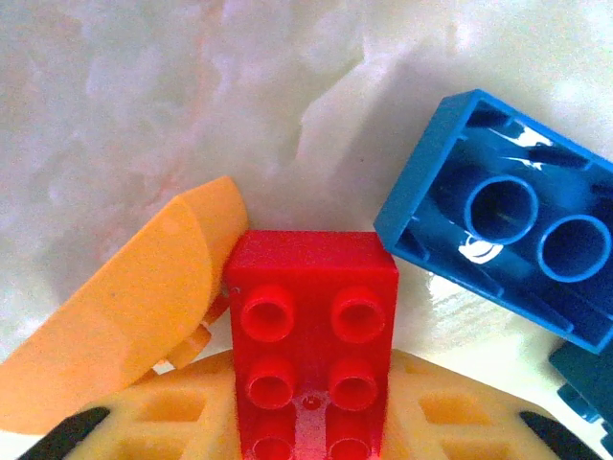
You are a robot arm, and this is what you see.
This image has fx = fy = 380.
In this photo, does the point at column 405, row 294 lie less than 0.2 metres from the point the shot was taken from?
yes
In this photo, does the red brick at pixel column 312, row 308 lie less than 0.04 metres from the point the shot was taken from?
no
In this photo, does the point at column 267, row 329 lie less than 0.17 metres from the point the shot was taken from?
yes
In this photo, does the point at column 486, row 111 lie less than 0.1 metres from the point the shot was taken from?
yes
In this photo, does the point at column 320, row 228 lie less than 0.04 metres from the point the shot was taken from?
no
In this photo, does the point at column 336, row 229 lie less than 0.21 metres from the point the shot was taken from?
yes
